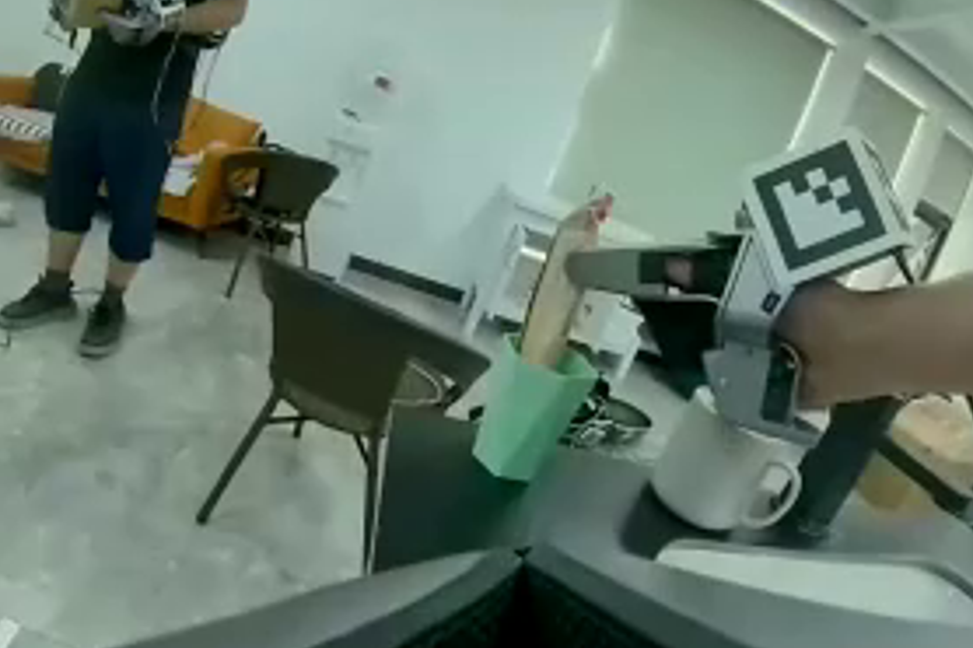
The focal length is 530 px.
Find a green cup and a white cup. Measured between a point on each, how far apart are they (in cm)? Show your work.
Green cup: pixel (526, 404), depth: about 36.0 cm
White cup: pixel (715, 467), depth: about 38.5 cm
Difference in the image plane: about 15.9 cm
Depth difference = 38.5 - 36.0 = 2.5 cm
Distance = sqrt(difference in the image plane^2 + depth difference^2) = sqrt(15.9^2 + 2.5^2) = 16.1 cm
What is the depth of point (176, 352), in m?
1.64
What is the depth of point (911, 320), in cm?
23.0
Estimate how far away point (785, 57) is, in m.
3.23
